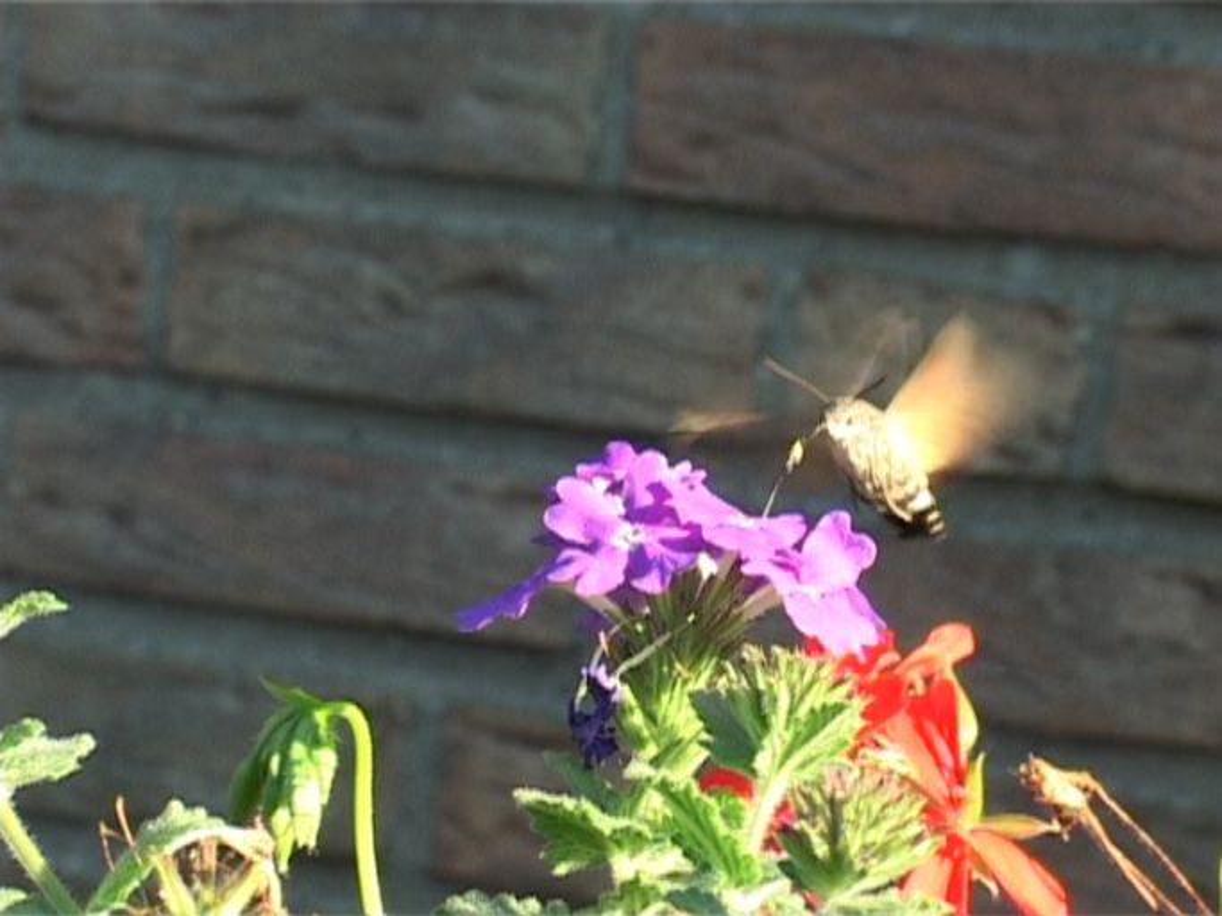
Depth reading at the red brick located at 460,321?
In camera coordinates, the red brick located at 460,321 has a depth of 1.28 metres.
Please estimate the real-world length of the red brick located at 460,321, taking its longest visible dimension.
A ruler laid along the red brick located at 460,321 would read about 0.18 metres.
